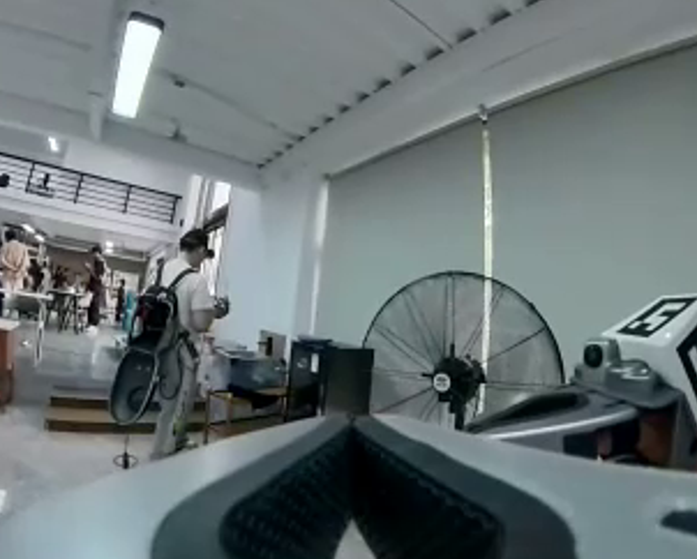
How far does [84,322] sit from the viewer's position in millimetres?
5002

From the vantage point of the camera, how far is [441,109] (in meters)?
2.169

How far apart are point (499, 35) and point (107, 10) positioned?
2285 mm

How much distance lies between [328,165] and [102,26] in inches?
85.85

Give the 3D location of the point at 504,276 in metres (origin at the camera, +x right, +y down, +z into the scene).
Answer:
(0.892, -0.011, 1.902)

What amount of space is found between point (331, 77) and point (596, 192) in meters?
1.941

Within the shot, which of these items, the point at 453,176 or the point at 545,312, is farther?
the point at 453,176

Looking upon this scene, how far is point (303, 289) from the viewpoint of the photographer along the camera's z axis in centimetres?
332.7

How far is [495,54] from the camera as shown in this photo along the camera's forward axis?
65.43 inches

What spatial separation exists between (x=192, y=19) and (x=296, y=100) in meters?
1.089

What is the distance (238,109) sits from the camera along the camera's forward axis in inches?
111.60

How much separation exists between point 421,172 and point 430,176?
0.103 meters

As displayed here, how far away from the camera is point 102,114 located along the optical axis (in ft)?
8.406

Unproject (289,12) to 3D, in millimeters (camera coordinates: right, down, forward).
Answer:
(-353, -1570, 1708)

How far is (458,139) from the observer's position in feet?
7.312

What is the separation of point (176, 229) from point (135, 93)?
3906 mm

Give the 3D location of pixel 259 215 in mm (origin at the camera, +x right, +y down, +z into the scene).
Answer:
(-1115, -787, 4234)

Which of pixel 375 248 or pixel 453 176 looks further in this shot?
pixel 375 248

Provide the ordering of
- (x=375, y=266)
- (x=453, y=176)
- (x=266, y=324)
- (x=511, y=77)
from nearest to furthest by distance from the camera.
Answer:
1. (x=511, y=77)
2. (x=453, y=176)
3. (x=375, y=266)
4. (x=266, y=324)

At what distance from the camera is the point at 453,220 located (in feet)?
7.258

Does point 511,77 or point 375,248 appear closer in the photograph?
point 511,77

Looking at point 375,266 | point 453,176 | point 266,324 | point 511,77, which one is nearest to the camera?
point 511,77

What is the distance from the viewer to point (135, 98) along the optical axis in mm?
2027
